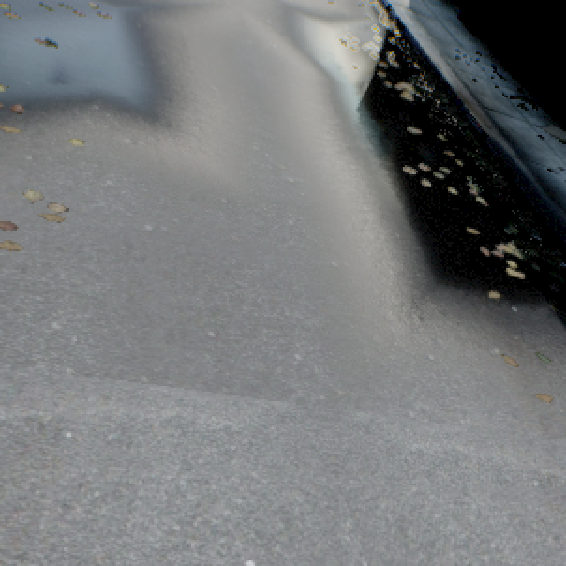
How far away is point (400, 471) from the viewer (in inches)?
153

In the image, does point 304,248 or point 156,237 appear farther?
point 304,248

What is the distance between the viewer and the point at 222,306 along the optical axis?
4668mm

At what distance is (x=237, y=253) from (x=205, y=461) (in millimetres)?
2247

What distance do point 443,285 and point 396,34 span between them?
940cm

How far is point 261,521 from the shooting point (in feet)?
10.7

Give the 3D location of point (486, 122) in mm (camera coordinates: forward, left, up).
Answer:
(10368, -3370, 2560)

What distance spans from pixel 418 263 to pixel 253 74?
4161mm

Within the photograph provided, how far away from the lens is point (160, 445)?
3456 mm

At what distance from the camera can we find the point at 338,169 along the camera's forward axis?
7.40 metres

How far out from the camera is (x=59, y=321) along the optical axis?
399cm

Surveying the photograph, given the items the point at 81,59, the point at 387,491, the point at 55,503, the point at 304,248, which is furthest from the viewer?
the point at 81,59

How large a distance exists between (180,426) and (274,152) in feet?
14.0

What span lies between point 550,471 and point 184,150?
15.1 ft

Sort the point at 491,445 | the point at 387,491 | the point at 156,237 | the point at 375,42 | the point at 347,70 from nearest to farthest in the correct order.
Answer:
the point at 387,491, the point at 491,445, the point at 156,237, the point at 347,70, the point at 375,42

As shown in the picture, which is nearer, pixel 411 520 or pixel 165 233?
pixel 411 520

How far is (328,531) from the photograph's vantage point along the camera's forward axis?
3.34 metres

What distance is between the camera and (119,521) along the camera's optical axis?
299 centimetres

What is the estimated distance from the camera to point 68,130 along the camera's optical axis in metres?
5.99

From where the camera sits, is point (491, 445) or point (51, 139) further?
point (51, 139)

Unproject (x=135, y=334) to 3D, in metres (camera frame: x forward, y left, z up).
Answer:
(4.12, 1.00, -0.37)

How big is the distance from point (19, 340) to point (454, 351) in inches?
137

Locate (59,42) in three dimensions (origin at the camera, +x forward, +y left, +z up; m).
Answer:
(7.49, 2.56, 2.69)
